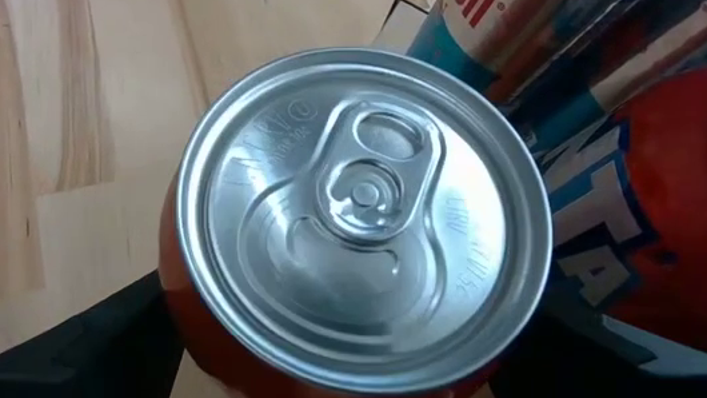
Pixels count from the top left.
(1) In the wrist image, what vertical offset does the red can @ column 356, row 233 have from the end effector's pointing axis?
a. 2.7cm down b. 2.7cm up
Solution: b
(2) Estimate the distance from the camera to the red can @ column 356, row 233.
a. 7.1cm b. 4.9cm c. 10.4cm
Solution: a
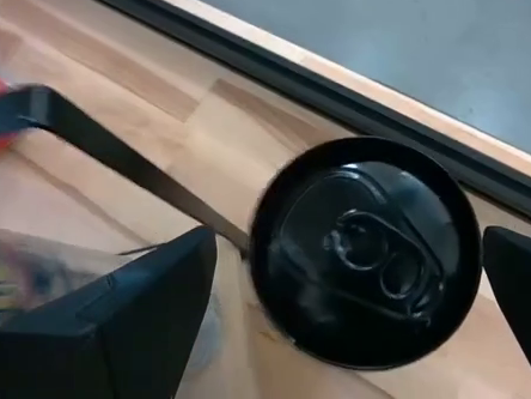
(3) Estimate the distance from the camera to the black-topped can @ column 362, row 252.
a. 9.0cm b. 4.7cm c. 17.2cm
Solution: a
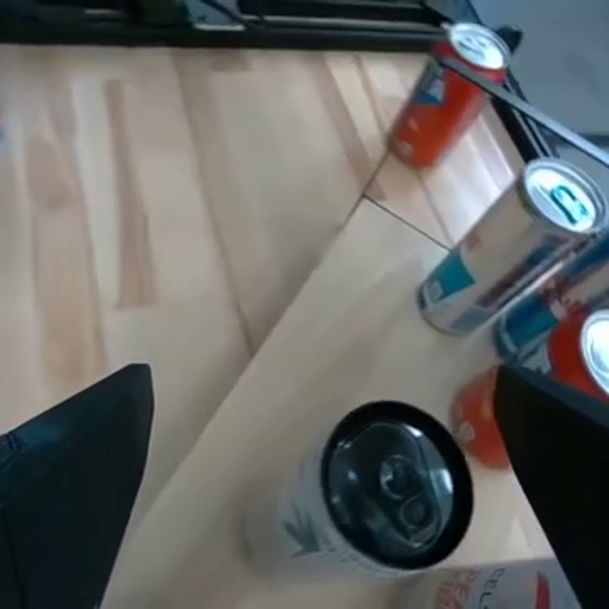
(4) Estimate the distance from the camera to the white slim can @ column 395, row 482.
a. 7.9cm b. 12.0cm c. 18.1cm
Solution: c
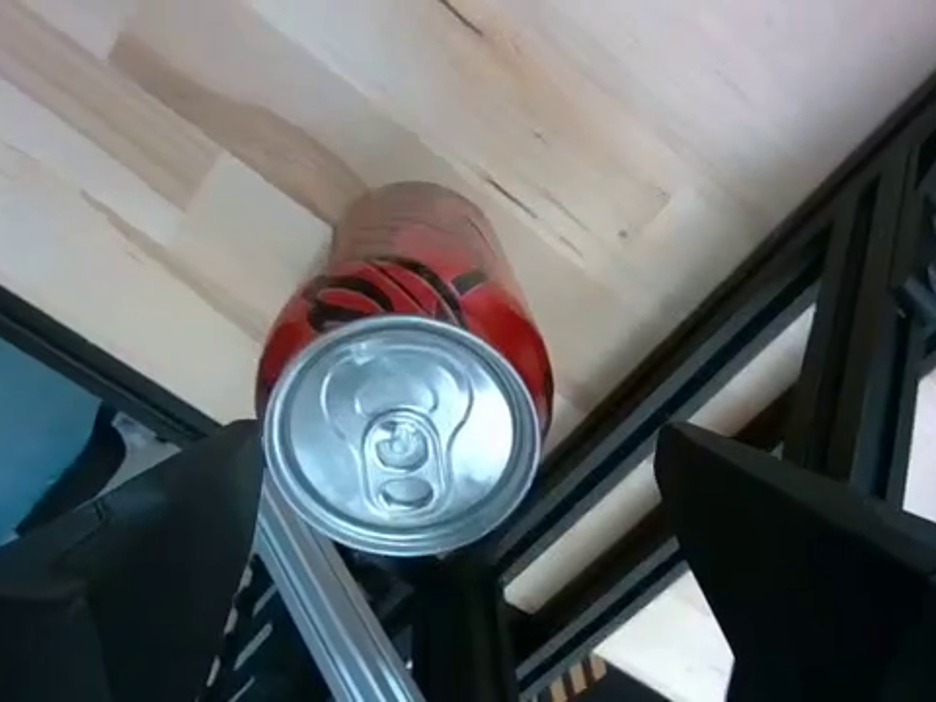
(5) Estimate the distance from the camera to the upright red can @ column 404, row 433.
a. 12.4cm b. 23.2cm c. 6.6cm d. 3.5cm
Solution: a
